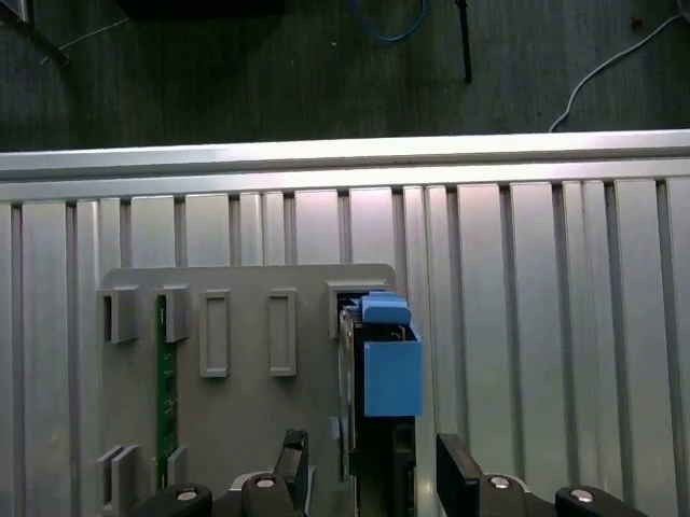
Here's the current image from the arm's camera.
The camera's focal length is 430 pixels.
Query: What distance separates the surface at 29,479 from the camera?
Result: about 299 millimetres
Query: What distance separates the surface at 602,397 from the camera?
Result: about 309 millimetres
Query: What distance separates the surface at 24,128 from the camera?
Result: about 1139 millimetres
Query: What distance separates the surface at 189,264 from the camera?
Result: about 304 millimetres
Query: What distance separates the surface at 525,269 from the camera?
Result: about 313 millimetres
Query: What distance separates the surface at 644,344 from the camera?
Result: about 311 millimetres
